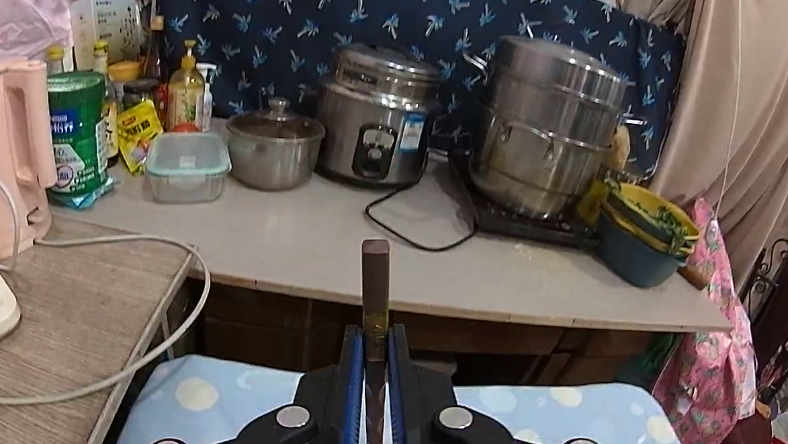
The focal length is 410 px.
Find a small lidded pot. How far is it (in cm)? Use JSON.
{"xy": [272, 149], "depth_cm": 69.8}
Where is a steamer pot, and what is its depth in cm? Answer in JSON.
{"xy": [548, 129], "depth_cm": 66.6}
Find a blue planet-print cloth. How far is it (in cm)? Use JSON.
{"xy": [574, 411], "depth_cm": 45.2}
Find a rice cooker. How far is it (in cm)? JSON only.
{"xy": [376, 122], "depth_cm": 74.3}
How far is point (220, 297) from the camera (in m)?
0.671
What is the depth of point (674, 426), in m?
0.783
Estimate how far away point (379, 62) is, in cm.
70.9
